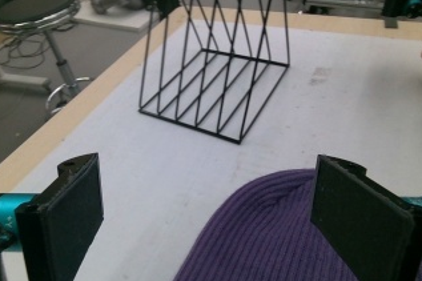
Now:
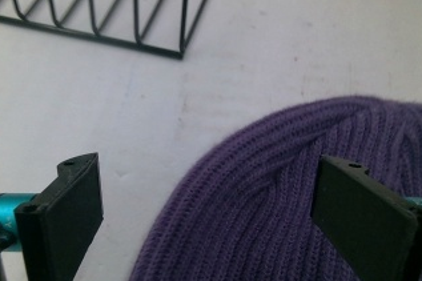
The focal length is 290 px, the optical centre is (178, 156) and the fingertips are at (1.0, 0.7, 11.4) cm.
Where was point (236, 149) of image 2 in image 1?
[259, 183]
